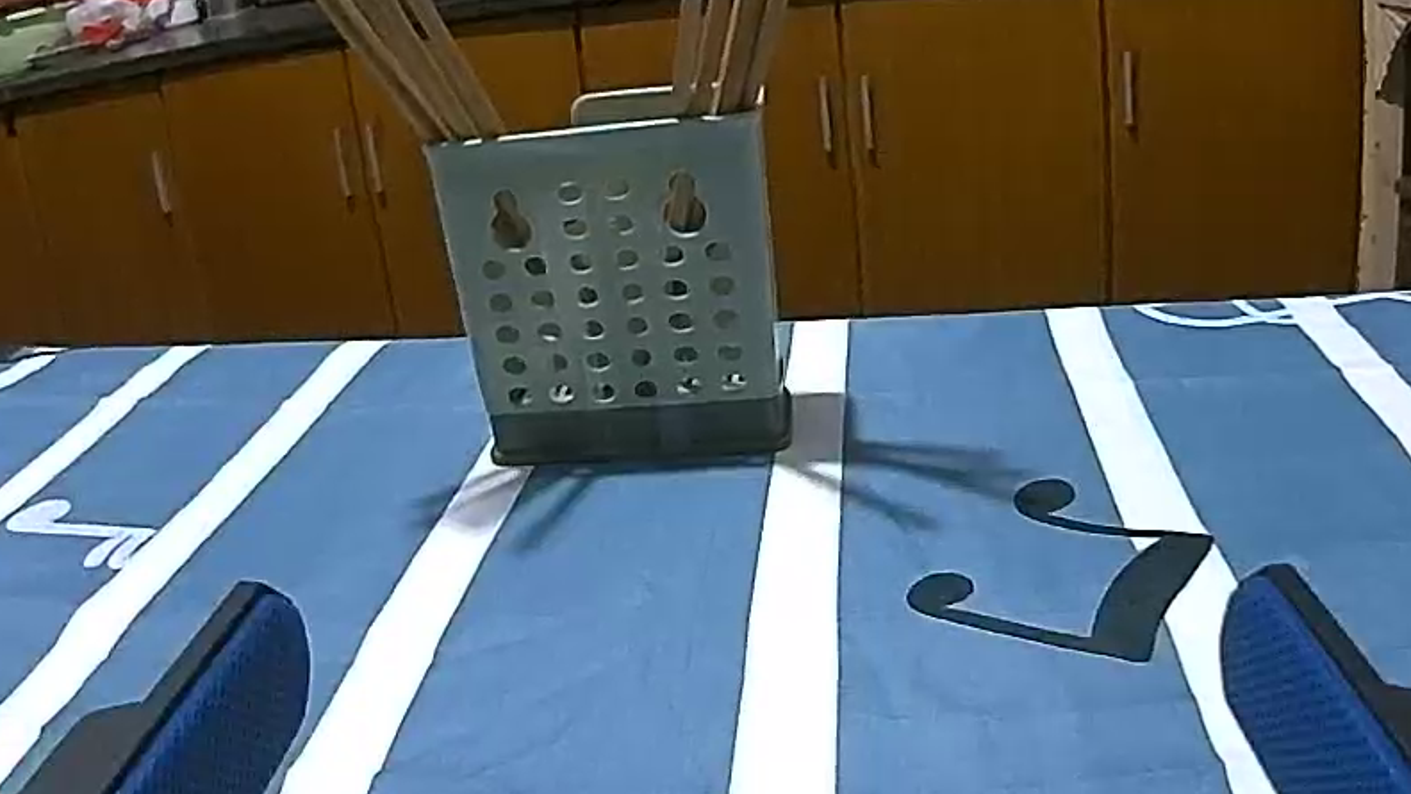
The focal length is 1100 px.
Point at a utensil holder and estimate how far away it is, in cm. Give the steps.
Position in the image: (605, 248)
Edges: (459, 298), (771, 264)
Apparent size = sqrt((771 - 459)**2 + (298 - 264)**2) = 314 px
Actual size ~ 12.9 cm
Depth = focal length * actual size / apparent size = 1100 * 12.9 / 314 = 45.2 cm
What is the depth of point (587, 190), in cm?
41.8
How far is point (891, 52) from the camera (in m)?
1.542
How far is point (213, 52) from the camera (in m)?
1.623
